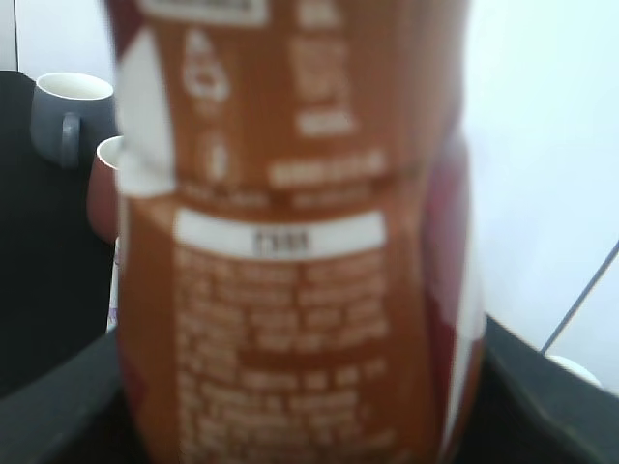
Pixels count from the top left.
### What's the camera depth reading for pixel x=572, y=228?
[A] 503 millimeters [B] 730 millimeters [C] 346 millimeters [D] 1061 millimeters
A

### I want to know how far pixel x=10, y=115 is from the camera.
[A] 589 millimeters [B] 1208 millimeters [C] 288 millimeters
A

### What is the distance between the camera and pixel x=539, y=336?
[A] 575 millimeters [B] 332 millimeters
A

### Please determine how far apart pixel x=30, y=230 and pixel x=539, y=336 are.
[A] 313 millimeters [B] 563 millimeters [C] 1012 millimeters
B

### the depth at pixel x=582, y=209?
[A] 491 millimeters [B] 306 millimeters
A

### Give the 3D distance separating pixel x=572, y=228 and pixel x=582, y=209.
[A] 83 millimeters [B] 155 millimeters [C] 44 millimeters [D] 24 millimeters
D

